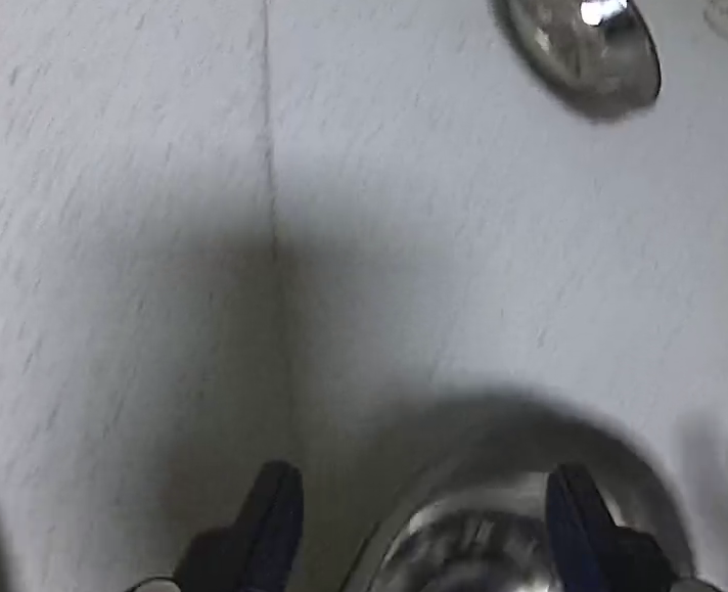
(1) Quick one: depth of the spot at pixel (262, 212)?
1: 13.6 cm
2: 40.8 cm
3: 23.5 cm
4: 70.9 cm
Solution: 3
(2) What's the distance from my viewpoint to the speckled white counter at (27, 32)?
1: 9.1 cm
2: 95.7 cm
3: 43.7 cm
4: 20.0 cm
Solution: 4
(3) What is the depth value of the spot at pixel (334, 508)?
1: 11.2 cm
2: 22.1 cm
3: 30.9 cm
4: 15.7 cm
Solution: 2
(4) At what distance from the camera does the spot at pixel (621, 18) appear?
1: 35.7 cm
2: 16.6 cm
3: 76.9 cm
4: 165.5 cm
Solution: 1
(5) please estimate depth for the spot at pixel (6, 449)
1: 2.3 cm
2: 4.4 cm
3: 8.7 cm
4: 17.0 cm
Solution: 4
(6) If I'm looking through this camera, how far away is the spot at pixel (479, 3)?
1: 15.5 cm
2: 22.8 cm
3: 33.5 cm
4: 49.2 cm
Solution: 3
(7) For the log: distance between the spot at pixel (621, 18) and the speckled white counter at (27, 32)?
1: 20.4 cm
2: 34.4 cm
3: 58.0 cm
4: 97.6 cm
Solution: 2
(8) Roughly how far is the spot at pixel (344, 406) from the spot at pixel (262, 212) in the actual scene?
1: 17.4 cm
2: 3.6 cm
3: 38.2 cm
4: 7.9 cm
Solution: 4
